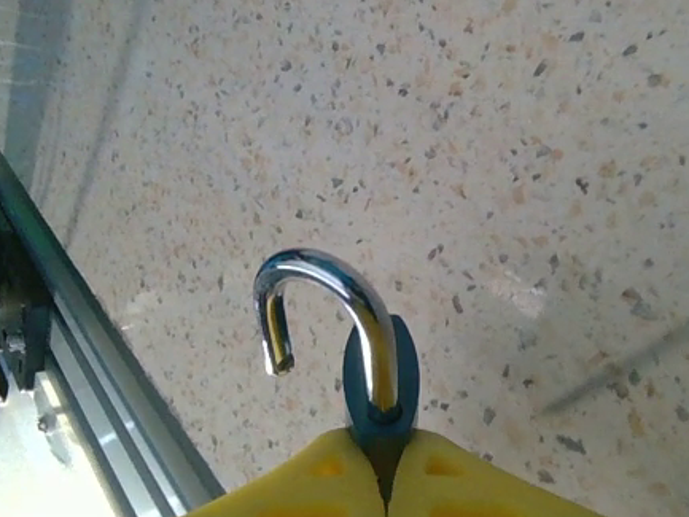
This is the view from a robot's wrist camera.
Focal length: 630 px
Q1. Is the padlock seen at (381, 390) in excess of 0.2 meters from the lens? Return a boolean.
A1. false

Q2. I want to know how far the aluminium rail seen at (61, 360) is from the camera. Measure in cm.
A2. 34.6

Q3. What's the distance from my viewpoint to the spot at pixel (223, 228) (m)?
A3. 0.199

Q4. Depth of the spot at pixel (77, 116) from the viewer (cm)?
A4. 30.0

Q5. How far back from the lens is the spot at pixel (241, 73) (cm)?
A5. 18.5

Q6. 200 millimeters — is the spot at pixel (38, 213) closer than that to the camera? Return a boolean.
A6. false

